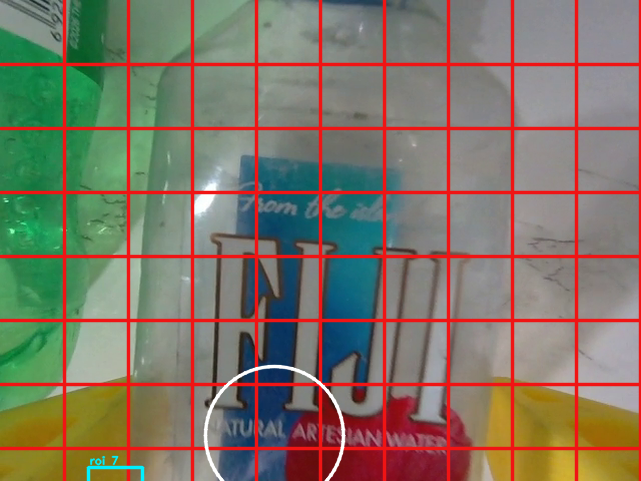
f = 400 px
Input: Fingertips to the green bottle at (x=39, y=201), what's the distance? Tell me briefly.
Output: The green bottle at (x=39, y=201) is 2.8 inches away.
